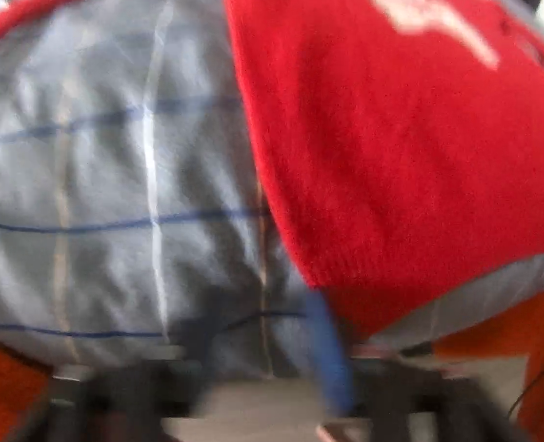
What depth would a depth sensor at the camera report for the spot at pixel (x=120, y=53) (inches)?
5.2
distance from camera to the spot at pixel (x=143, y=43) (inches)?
5.4
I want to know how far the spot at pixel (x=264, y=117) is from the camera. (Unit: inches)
5.0
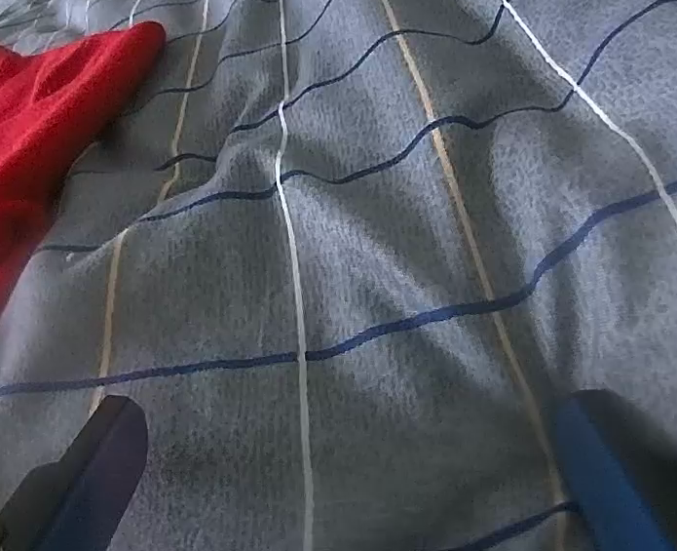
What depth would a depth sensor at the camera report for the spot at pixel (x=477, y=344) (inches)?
4.5
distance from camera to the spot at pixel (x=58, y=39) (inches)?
13.7
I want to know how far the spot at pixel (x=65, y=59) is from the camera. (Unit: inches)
10.8
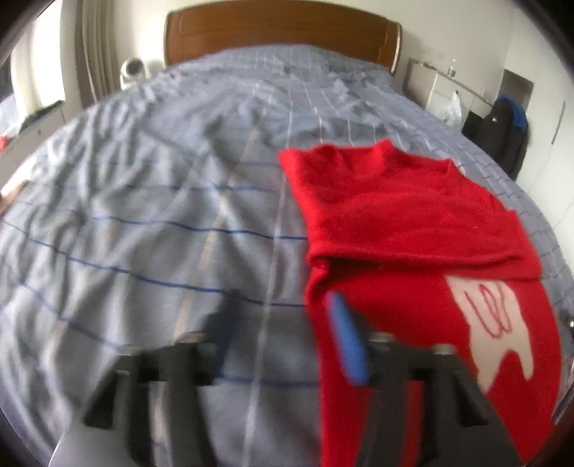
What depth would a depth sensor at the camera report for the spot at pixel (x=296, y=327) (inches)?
4.7
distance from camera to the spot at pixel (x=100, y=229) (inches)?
5.8
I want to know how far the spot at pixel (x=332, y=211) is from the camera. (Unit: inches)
6.1
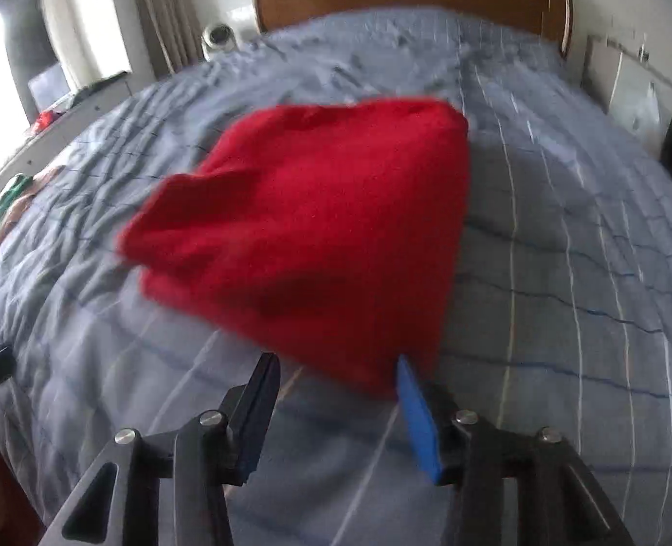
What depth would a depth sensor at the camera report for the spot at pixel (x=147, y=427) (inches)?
4.3
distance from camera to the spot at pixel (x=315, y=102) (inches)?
13.9
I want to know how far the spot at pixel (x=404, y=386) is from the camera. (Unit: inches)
4.0
